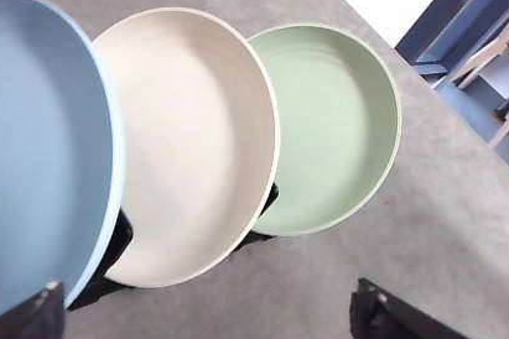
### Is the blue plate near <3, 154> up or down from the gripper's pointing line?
down

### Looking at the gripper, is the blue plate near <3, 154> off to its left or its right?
left

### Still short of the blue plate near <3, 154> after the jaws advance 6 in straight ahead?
yep

